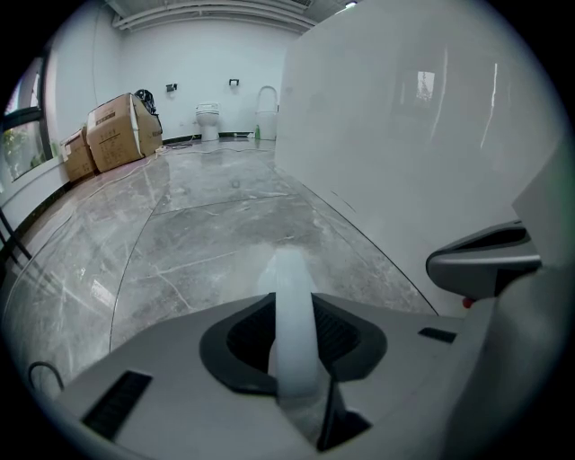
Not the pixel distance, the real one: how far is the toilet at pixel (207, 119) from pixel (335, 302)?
It's about 92.7 inches.

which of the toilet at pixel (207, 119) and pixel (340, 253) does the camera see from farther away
It's the toilet at pixel (207, 119).

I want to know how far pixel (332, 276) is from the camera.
Close to 7.4 inches.

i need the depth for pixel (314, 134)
It's roughly 13.5 inches from the lens.

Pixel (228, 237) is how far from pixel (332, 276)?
Roughly 7.1 inches.

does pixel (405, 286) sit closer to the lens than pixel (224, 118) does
yes

